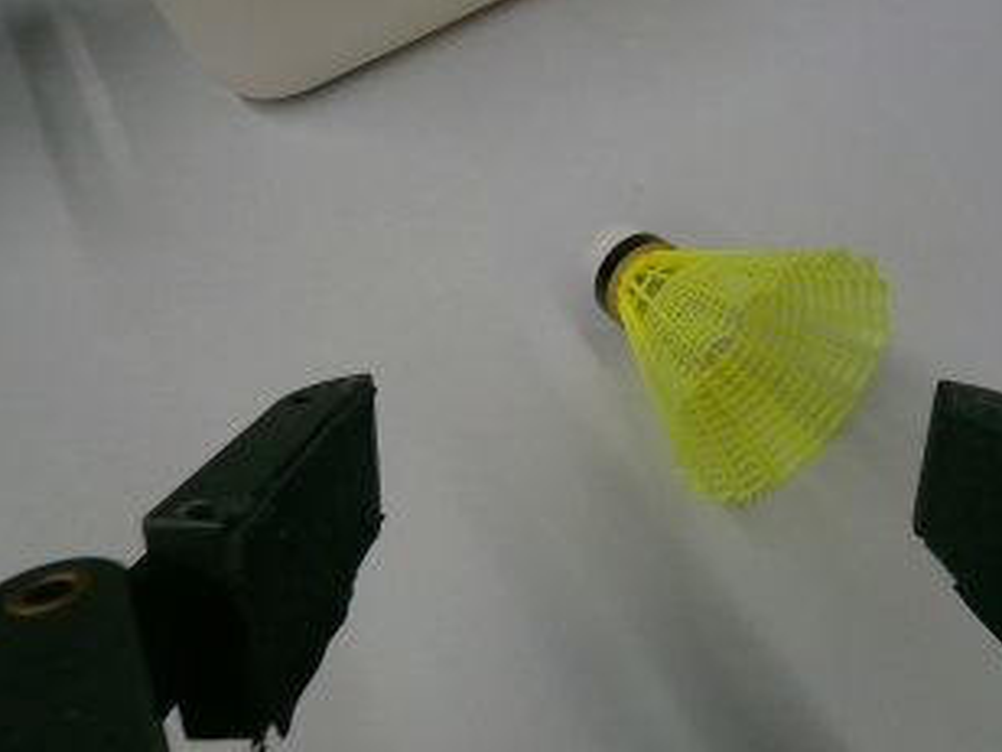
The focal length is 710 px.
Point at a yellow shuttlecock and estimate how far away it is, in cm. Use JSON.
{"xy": [743, 362], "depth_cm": 19.8}
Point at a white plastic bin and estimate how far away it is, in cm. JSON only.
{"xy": [330, 21], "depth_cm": 26.5}
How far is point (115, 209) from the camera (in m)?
0.27
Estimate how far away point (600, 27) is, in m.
0.29
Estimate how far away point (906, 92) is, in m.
0.25
